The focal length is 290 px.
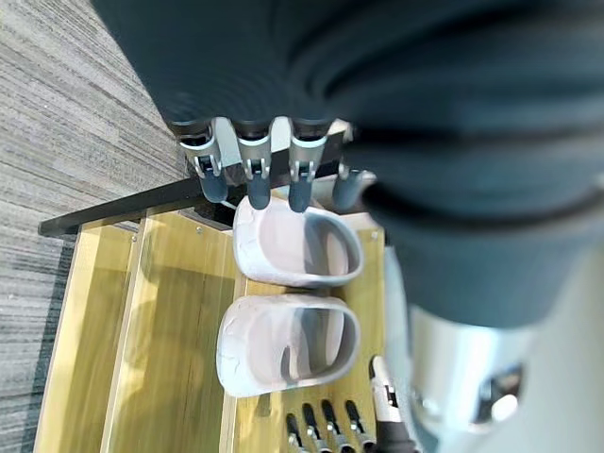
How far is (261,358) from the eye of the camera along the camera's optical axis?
10.22 inches

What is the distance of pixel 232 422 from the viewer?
0.272 m

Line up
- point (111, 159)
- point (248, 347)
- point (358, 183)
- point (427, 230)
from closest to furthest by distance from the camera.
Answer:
point (427, 230) → point (358, 183) → point (248, 347) → point (111, 159)

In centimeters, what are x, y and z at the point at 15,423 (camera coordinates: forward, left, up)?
(46.4, 47.2, -28.8)

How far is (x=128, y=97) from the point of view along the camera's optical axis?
2.144 feet

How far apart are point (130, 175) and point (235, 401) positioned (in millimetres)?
579

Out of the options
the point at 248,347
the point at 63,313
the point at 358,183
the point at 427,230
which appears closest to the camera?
the point at 427,230

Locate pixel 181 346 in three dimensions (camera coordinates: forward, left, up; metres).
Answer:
(0.426, 0.180, -0.147)

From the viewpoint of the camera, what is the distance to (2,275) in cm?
46.3

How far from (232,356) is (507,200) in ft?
0.762

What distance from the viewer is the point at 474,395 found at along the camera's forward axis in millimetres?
74

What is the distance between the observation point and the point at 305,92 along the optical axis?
0.064m

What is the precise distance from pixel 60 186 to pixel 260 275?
0.502m

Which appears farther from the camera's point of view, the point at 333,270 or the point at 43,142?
the point at 43,142

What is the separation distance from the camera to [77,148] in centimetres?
56.5

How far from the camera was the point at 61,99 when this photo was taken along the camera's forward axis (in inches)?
21.39

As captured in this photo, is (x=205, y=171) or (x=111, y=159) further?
(x=111, y=159)

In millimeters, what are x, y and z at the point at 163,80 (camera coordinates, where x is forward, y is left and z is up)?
(68, 33, 38)

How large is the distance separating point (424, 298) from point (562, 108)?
0.147ft

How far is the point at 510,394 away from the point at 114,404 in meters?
0.419

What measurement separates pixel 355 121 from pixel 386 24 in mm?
20

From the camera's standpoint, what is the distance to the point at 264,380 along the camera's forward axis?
0.257m

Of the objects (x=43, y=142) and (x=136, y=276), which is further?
(x=43, y=142)
